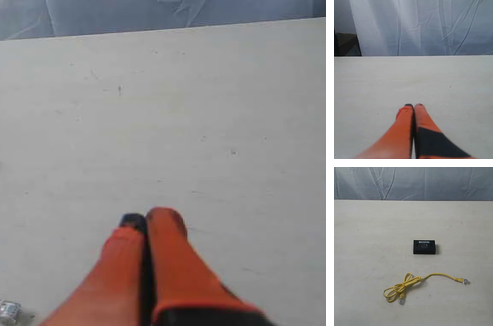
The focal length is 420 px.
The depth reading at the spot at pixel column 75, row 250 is 333 millimeters.
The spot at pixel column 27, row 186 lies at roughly 390 millimeters from the camera.
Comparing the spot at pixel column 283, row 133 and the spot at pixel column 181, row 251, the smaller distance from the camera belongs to the spot at pixel column 181, row 251.
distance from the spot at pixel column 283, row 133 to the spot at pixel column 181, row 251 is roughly 359 millimeters
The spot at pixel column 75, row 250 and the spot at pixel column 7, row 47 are 428 millimeters apart.
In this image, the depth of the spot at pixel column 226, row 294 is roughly 80 millimeters.
